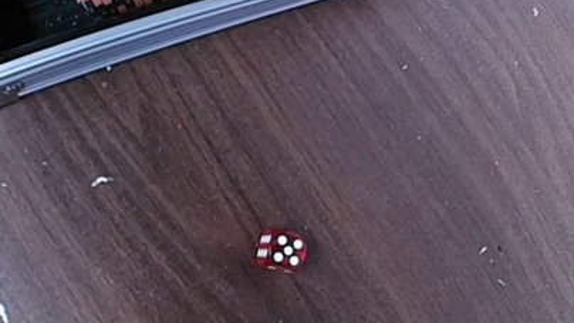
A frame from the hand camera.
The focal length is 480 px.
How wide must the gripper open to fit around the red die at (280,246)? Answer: roughly 2.1cm
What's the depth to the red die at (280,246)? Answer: The red die at (280,246) sits about 19.6cm away.
